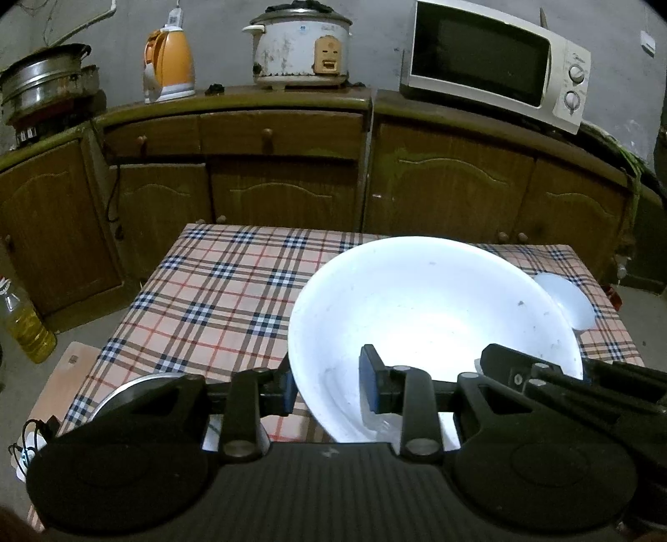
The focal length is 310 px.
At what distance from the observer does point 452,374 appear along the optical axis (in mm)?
174

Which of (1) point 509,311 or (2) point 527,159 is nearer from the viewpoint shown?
(1) point 509,311

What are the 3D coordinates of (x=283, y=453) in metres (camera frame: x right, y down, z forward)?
(-0.010, 0.036, 0.058)

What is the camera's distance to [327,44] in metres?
0.612

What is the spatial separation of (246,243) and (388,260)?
1.379ft

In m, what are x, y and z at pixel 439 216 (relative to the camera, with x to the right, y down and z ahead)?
(0.252, -0.161, 0.689)

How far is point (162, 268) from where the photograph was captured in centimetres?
48.0

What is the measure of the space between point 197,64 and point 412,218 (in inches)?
40.57

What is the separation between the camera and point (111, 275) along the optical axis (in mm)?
909

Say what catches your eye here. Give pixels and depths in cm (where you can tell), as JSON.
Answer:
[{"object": "plaid-covered table", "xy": [217, 300], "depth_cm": 43.9}, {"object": "orange kettle", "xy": [168, 67], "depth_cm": 61.5}, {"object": "rice cooker", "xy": [300, 50], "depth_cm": 60.7}, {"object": "microwave", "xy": [495, 70], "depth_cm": 50.7}, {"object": "large white bowl", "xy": [433, 316], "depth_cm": 19.4}, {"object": "oil bottle", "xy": [25, 325]}]

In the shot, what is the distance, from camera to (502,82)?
0.521m

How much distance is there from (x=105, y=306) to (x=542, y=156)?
1.445 metres

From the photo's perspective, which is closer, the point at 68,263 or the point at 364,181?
the point at 364,181

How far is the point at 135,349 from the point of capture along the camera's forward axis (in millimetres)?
347

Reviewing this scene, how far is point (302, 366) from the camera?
4.90 inches

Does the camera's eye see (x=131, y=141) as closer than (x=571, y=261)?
No

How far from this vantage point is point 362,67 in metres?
0.886

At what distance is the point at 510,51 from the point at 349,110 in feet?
1.377
